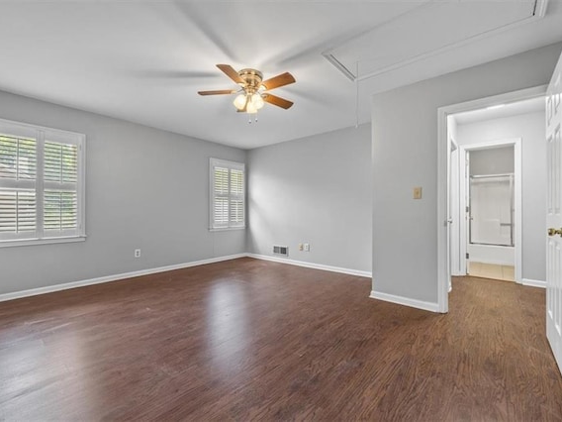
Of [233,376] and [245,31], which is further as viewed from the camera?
[245,31]

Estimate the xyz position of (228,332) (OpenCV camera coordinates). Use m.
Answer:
(-0.48, 1.10, 2.44)

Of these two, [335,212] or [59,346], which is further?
[335,212]

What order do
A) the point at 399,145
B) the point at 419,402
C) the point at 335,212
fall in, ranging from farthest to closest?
the point at 335,212, the point at 399,145, the point at 419,402

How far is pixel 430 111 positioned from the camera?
9.56 feet

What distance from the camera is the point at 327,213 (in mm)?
5029

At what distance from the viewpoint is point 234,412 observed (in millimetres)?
1474

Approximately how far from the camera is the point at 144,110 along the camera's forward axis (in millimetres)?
3902

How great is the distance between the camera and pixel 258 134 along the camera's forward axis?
16.8 feet

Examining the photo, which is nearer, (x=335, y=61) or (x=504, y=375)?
(x=504, y=375)

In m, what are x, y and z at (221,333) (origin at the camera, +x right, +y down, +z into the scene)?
(-0.54, 1.10, 2.42)

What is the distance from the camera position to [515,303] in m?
3.10

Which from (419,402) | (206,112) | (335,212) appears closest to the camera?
(419,402)

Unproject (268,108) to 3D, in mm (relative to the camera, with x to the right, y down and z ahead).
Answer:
(-175, -1467, 3851)

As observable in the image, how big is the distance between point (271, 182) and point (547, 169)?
14.6ft

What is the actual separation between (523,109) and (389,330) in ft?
12.4

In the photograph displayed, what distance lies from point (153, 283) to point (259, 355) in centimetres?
263

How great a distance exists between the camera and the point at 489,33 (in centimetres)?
217

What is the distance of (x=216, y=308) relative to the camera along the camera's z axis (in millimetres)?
3023

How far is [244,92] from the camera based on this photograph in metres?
2.79

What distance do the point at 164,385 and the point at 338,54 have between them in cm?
297

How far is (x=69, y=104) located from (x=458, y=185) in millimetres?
6040

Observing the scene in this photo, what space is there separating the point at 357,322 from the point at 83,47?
356cm
